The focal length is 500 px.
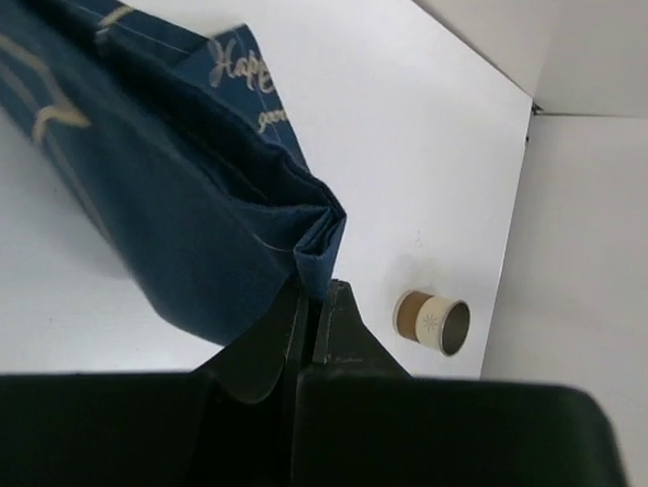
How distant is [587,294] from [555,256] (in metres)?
0.089

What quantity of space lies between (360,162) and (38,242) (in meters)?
0.353

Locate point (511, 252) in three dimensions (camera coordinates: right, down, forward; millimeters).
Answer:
(373, 17, 981)

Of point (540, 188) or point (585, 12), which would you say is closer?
point (585, 12)

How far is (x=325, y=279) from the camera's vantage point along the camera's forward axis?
0.436ft

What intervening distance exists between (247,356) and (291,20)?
0.467m

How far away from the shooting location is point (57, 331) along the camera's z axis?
1.259 ft

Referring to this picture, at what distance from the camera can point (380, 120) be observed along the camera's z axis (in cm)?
60.9

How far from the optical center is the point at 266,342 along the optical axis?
94 millimetres

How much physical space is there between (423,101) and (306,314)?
1.998 ft

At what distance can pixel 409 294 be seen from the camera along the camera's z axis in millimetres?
708

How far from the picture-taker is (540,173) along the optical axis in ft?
3.151

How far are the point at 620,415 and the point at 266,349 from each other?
93.7 centimetres

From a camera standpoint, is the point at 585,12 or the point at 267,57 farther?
the point at 585,12

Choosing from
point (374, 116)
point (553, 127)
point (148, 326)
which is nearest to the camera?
point (148, 326)

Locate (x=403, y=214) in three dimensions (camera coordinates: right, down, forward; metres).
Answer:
(0.108, -0.040, 0.675)

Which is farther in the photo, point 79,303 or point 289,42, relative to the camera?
point 289,42

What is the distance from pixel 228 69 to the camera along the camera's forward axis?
0.434m

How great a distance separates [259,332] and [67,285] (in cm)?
33.7

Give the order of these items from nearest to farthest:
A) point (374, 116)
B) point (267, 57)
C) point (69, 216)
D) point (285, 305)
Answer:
point (285, 305)
point (69, 216)
point (267, 57)
point (374, 116)

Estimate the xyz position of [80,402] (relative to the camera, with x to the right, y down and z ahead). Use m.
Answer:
(-0.016, 0.011, 0.034)

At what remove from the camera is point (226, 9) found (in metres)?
0.436

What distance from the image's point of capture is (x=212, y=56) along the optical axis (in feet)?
1.380
